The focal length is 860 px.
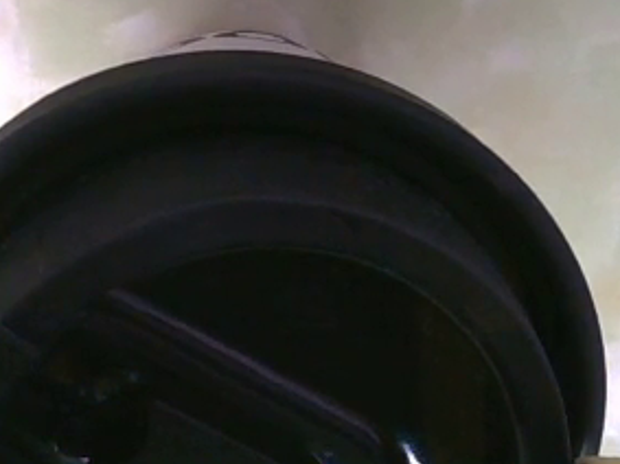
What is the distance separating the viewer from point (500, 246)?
0.100 meters

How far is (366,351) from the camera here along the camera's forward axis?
0.287ft

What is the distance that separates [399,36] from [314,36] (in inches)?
0.79

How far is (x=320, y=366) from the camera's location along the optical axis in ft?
0.286

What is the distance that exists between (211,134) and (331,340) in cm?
2.4

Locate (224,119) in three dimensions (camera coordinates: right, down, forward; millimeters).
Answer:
(-9, -12, 89)

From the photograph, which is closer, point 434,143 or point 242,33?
point 434,143

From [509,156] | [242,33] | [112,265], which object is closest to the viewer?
[112,265]

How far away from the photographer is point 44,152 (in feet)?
0.287

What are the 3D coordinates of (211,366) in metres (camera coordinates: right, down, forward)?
(-0.010, 0.013, 0.084)

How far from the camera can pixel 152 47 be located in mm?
197

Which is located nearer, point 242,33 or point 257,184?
point 257,184

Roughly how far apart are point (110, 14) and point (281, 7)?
40 millimetres

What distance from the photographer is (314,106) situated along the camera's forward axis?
90 millimetres

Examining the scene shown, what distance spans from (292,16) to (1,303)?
135 mm

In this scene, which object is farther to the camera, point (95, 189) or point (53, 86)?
point (53, 86)

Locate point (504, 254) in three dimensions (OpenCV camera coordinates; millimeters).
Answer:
(22, 2, 100)

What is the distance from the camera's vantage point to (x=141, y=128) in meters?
0.088

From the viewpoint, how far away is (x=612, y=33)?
206 millimetres

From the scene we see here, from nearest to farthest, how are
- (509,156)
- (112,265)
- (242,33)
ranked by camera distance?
(112,265) → (242,33) → (509,156)

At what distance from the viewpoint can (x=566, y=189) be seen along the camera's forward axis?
220 millimetres

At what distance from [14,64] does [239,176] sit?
0.443ft
